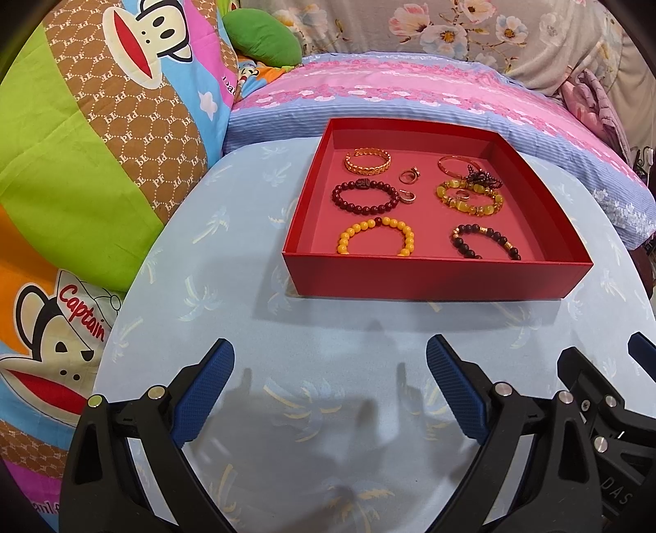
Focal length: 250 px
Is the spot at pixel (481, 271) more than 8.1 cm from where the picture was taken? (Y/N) Y.
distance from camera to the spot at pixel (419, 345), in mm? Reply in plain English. The distance from the camera to the spot at pixel (419, 345) is 157 mm.
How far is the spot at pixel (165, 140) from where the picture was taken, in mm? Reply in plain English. The spot at pixel (165, 140) is at a depth of 258 mm.
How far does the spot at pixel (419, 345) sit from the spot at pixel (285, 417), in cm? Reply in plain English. A straight line from the spot at pixel (285, 417) to the spot at pixel (419, 345) would be 10.0 cm long.
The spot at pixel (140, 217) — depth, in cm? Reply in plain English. Along the camera's viewing axis, the spot at pixel (140, 217) is 24.2 cm out.
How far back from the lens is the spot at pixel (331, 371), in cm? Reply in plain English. The spot at pixel (331, 371) sits 15.5 cm from the camera.
